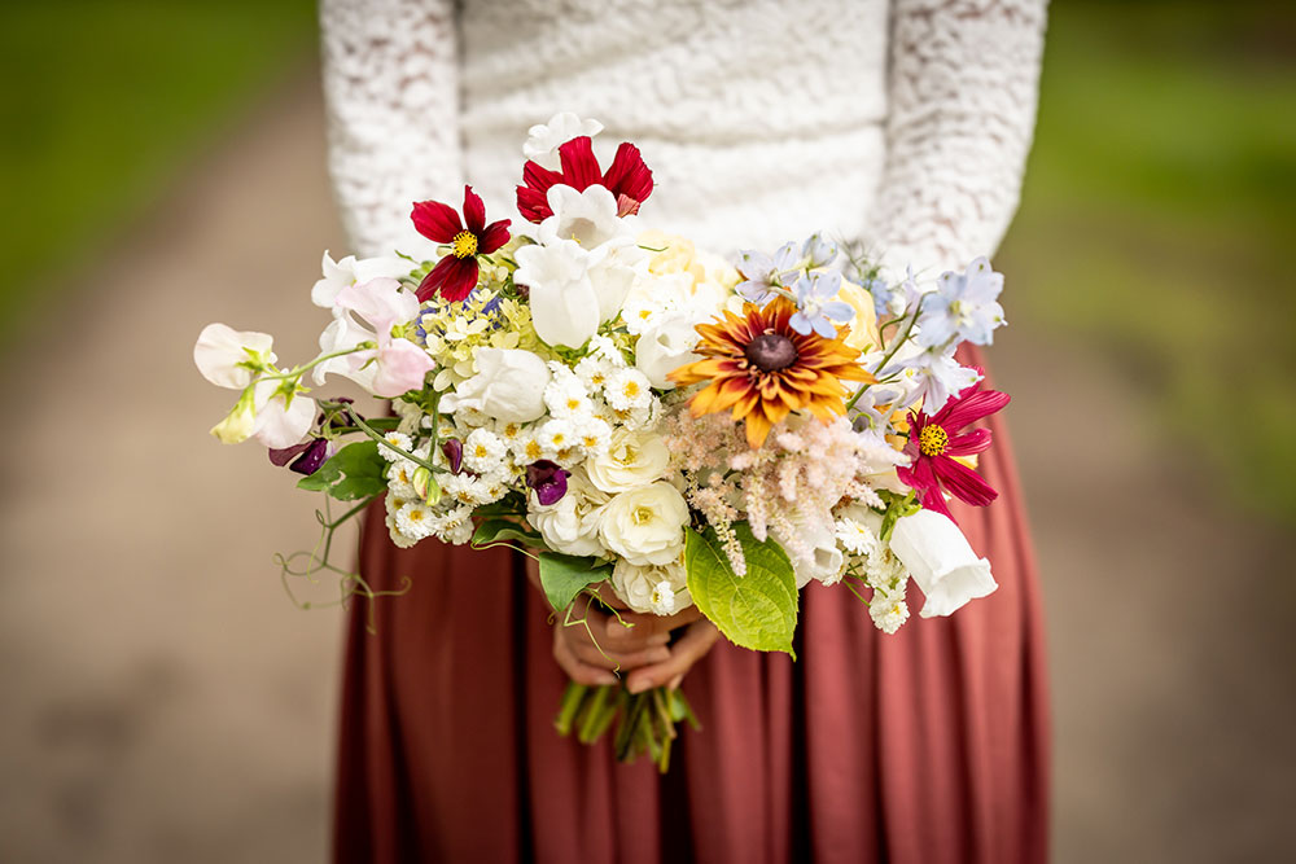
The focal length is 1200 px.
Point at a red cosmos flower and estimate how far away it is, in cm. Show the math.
Pixel: (948, 446)
Endpoints: (928, 509), (979, 381)
Span in pixels = √((979 − 928)² + (509 − 381)²) = 138 px
Real span ≈ 6.8 cm
Depth = focal length × real span ÷ span in pixels = 1200 × 6.8 ÷ 138 = 59.1 cm
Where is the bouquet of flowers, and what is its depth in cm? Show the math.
Pixel: (642, 412)
Endpoints: (195, 347), (992, 490)
Span in pixels = √((992 − 195)² + (490 − 347)²) = 810 px
Real span ≈ 39.9 cm
Depth = focal length × real span ÷ span in pixels = 1200 × 39.9 ÷ 810 = 59.1 cm
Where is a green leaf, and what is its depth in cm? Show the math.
Pixel: (744, 595)
Endpoints: (694, 531), (795, 656)
Span in pixels = √((795 − 694)² + (656 − 531)²) = 161 px
Real span ≈ 8.1 cm
Depth = focal length × real span ÷ span in pixels = 1200 × 8.1 ÷ 161 = 60.4 cm
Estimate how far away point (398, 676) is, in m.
0.905
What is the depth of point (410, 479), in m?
0.594
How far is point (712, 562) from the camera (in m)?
0.609
